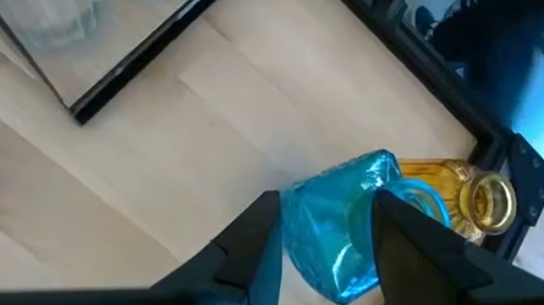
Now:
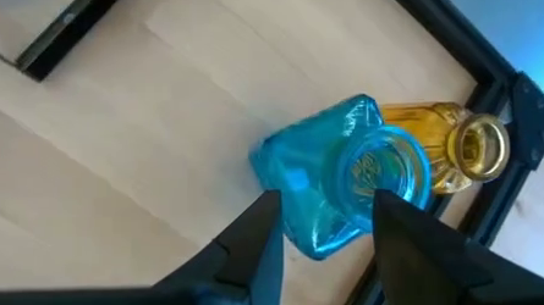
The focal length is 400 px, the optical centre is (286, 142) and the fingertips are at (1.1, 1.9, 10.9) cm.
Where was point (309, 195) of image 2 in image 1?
[338, 240]
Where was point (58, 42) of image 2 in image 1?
[105, 89]
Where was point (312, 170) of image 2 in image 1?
[338, 218]
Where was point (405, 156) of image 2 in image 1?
[426, 208]
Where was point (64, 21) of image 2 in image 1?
[115, 72]
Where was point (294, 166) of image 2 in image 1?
[321, 214]
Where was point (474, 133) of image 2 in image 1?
[483, 188]
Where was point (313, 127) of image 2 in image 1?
[338, 178]
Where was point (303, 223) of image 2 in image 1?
[327, 267]
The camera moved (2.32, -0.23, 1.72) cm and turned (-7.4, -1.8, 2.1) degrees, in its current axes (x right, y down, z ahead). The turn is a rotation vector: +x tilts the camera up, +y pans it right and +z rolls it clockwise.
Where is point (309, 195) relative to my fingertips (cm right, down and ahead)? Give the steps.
In image 1: (338, 240)
Lens distortion: small
Without the rotation = (338, 240) rotated by (7.4, 1.8, -2.1) degrees = (352, 185)
Disparity in x = 352 − 309 = 43 px
Pixels from centre = 352 − 286 = 66 px
Depth = (focal length × move right − pixels from centre × move ahead) ÷ disparity = (400 × 2.32 − 66 × 1.72) ÷ 43 = (928 − 113.52) ÷ 43 = 814.48 ÷ 43 = 18.9 cm
Right of the camera = (x − centre x) × depth ÷ focal length = (309 − 286) × 18.9 ÷ 400 = 1.1 cm
Down from the camera = (y − centre y) × depth ÷ focal length = (195 − 142) × 18.9 ÷ 400 = 2.5 cm
From the fingertips = (right, down, depth) − fingertips = (1.1, 2.5, 18.9) − (1.1, 1.9, 10.9) = (0.0, 0.6, 8.0) cm
If I closed now, would that point be between the fingertips? no
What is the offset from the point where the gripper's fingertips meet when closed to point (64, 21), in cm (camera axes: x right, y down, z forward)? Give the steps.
In image 1: (115, 72)
Lens distortion: small
Without the rotation = (115, 72) rotated by (7.4, 1.8, -2.1) degrees = (121, 25)
Disparity in x = 121 − 64 = 57 px
Pixels from centre = 121 − 286 = -165 px
Depth = (focal length × move right − pixels from centre × move ahead) ÷ disparity = (400 × 2.32 − (-165) × 1.72) ÷ 57 = (928 − (-283.8)) ÷ 57 = 1211.8 ÷ 57 = 21.3 cm
Right of the camera ≈ -12.0 cm
Down from the camera ≈ -6.5 cm
From the fingertips = (right, down, depth) − fingertips = (-12.0, -6.5, 21.3) − (1.1, 1.9, 10.9) = (-13.1, -8.4, 10.4) cm
If I closed now, would that point be between the fingertips? no
